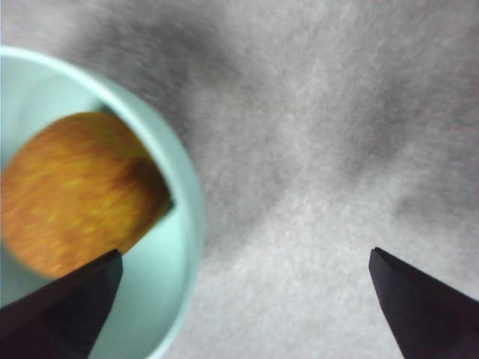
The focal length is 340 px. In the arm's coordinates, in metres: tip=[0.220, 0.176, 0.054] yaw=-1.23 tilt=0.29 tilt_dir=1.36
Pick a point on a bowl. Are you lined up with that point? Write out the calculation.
Bowl: pixel (43, 89)
Spot straight below the gripper: (265, 228)
Error right in the image ≈ -0.081 m
Error up in the image ≈ 0.059 m
Image right, in the arm's axes = (cos(yaw), sin(yaw)) = (cos(-1.23), sin(-1.23)) = (0.334, -0.942)
Image up, in the arm's axes = (-sin(yaw), cos(yaw)) = (0.942, 0.334)
Move = error right × image right + error up × image up = -0.081 × (0.334, -0.942) + 0.059 × (0.942, 0.334) = (0.029, 0.096) m
Goal = tip + move = (0.220, 0.176) + (0.029, 0.096) = (0.249, 0.272) m
Length of the move = √(0.029² + 0.096²) = 0.100 m
Lined up (within 0.02 m)? 0.100 ≥ 0.02, so no
